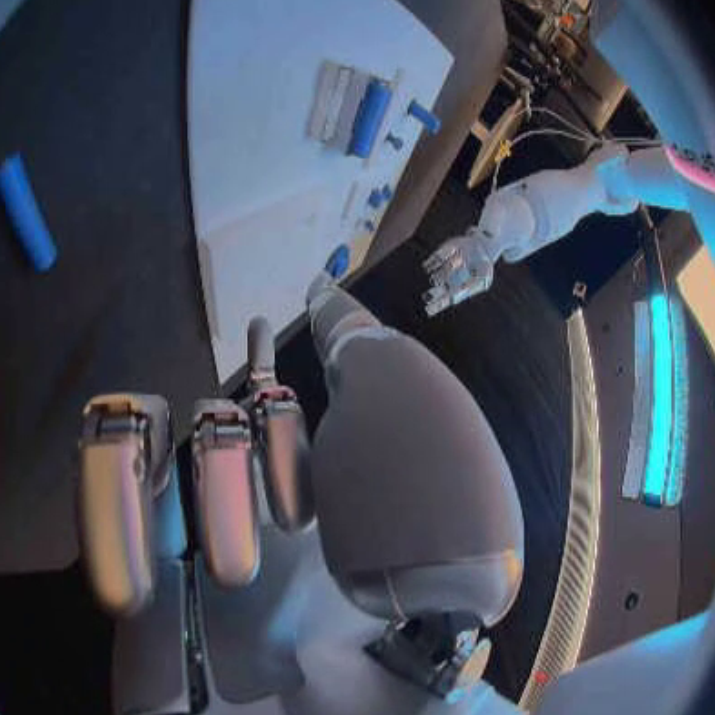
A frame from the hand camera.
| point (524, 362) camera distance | 154.1 centimeters |
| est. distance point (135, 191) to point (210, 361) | 21.4 centimeters |
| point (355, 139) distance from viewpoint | 20.1 centimeters |
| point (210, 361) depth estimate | 28.1 centimeters |
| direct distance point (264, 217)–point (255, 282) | 7.5 centimeters |
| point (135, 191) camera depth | 9.4 centimeters |
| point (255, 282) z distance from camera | 26.6 centimeters |
